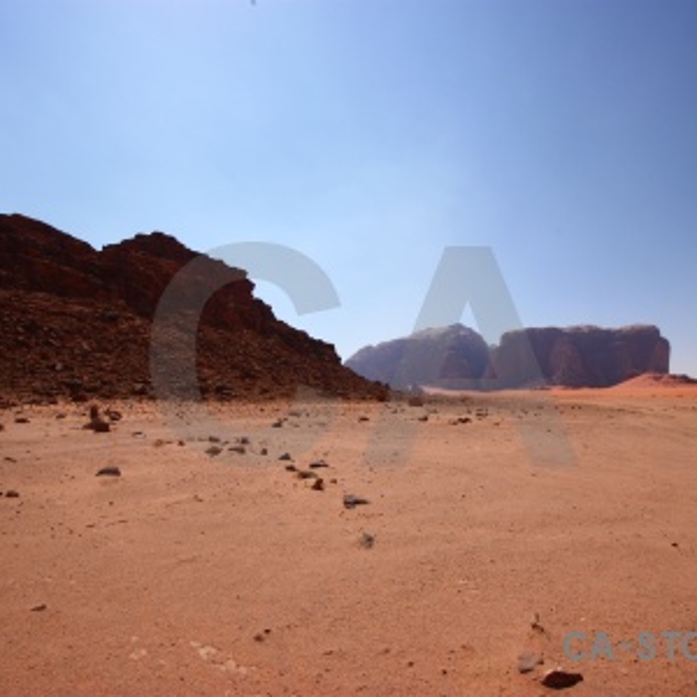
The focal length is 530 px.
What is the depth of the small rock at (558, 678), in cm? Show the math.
Opposite edges: (541, 677), (582, 680)
Physical span ≈ 16.1 cm
Apparent span = √((582 − 541)² + (680 − 677)²) = 41 px
Depth = focal length × physical span ÷ apparent span = 530 × 16.1 ÷ 41 = 208.1 cm
